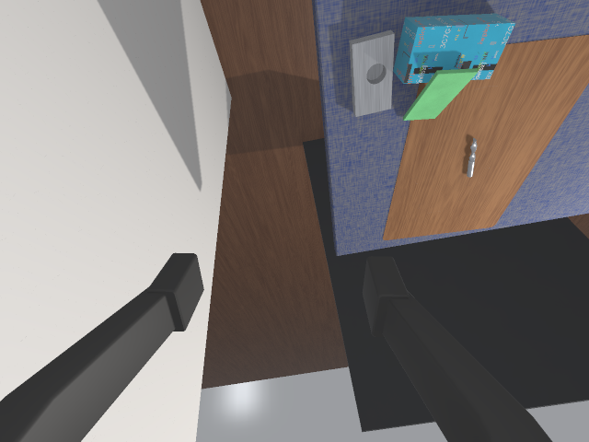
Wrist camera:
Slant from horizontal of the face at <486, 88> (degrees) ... 0
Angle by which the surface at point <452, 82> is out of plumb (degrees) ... 59
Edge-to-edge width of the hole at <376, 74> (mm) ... 23
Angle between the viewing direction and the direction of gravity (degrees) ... 48
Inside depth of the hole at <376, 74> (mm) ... 12
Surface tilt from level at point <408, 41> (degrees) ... 90
